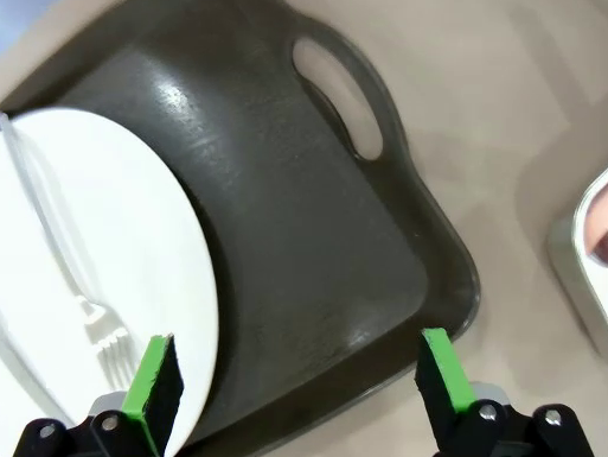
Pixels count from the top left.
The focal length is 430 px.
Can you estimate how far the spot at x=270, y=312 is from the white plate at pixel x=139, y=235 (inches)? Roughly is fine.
Looks like 3in.
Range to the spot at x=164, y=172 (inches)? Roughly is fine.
It's 9in away.
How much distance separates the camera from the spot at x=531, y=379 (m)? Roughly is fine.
Approximately 0.22m.
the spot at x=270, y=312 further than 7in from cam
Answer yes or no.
yes
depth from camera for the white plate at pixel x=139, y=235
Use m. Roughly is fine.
It's roughly 0.23m from the lens.
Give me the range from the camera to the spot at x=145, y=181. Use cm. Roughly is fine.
23cm, roughly.
